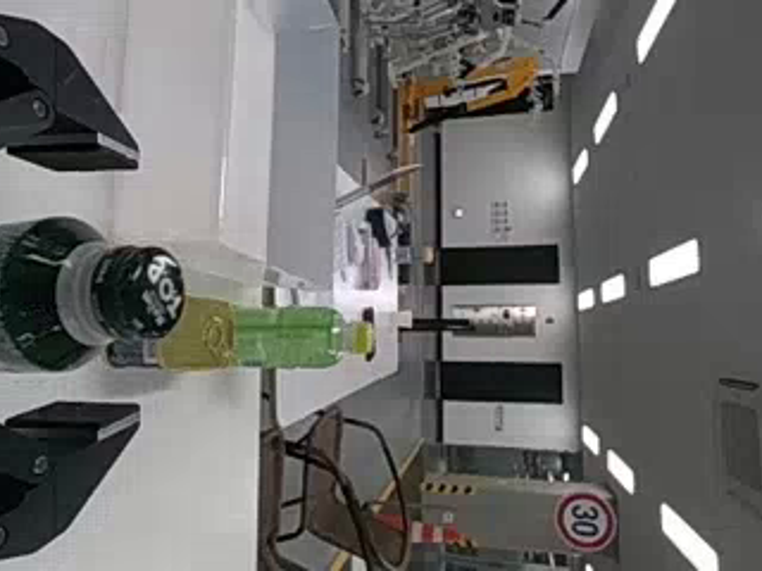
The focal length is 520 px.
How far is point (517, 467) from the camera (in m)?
7.42
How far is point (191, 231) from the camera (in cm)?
34.1
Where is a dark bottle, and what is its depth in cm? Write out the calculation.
Location: (41, 291)
Edges: (57, 220), (57, 369)
Apparent size = 369 - 220 = 149 px
Real size ≈ 6.0 cm
Depth = focal length × real size / apparent size = 520 × 6.0 / 149 = 20.9 cm
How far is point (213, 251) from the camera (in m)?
0.37
